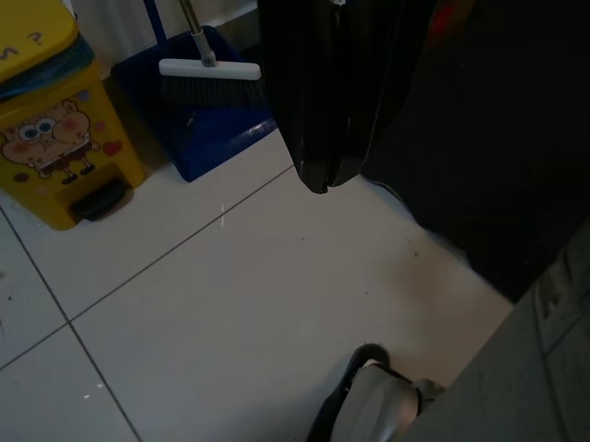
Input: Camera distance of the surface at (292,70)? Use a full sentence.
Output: In camera coordinates, the surface at (292,70) has a depth of 67 millimetres.
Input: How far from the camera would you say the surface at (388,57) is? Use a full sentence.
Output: Along the camera's viewing axis, the surface at (388,57) is 65 millimetres out.
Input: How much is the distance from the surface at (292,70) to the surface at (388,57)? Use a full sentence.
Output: The vector from the surface at (292,70) to the surface at (388,57) has a length of 17 millimetres.
